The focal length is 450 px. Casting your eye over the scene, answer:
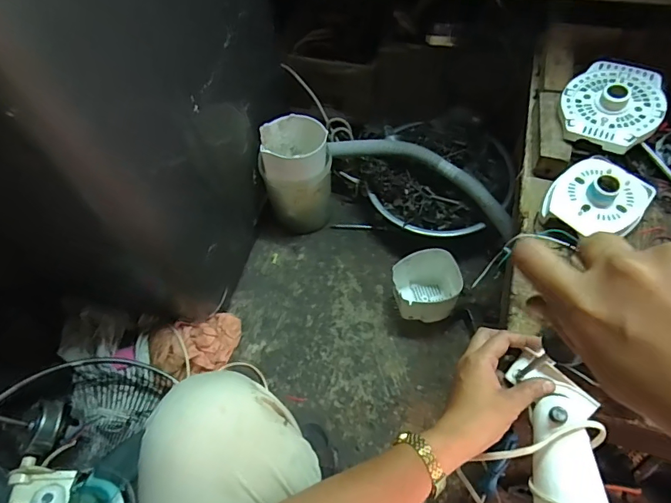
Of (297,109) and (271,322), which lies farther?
(297,109)

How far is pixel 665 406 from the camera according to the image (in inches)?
7.09

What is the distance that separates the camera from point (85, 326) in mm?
832

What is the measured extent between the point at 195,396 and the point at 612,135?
56.8cm

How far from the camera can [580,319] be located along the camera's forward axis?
204 mm

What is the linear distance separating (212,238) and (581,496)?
65.8cm

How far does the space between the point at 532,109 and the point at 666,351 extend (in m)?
0.56

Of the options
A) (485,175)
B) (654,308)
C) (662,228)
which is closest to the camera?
(654,308)

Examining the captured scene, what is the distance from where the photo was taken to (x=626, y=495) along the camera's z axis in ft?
2.29

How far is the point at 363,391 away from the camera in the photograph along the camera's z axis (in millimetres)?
810

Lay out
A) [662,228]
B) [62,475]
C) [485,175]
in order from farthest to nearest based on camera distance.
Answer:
[485,175], [62,475], [662,228]

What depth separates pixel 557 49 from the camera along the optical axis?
0.67m

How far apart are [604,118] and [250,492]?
58.8cm

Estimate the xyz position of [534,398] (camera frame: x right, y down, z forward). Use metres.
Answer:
(0.190, 0.140, 0.432)

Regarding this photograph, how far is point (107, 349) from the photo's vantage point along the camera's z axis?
2.702ft

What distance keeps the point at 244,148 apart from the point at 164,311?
1.103ft

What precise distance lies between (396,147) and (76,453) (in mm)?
769

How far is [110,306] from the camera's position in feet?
2.79

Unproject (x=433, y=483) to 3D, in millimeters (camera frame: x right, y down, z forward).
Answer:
(82, 195, 380)

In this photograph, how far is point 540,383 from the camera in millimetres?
444

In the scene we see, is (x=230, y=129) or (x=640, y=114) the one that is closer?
(x=640, y=114)

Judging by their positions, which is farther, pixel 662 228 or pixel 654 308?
pixel 662 228

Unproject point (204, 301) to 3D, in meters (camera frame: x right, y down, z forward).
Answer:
(-0.241, 0.092, 0.830)
